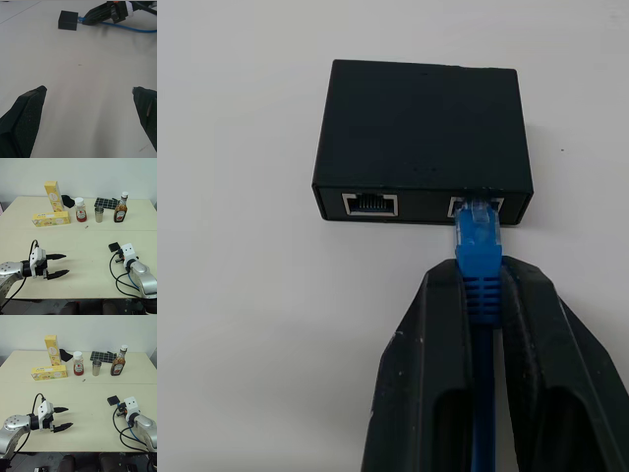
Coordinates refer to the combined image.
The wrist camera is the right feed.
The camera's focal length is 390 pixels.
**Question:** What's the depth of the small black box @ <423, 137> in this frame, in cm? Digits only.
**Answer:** 10.3

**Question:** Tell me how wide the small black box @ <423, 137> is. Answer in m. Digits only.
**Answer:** 0.055

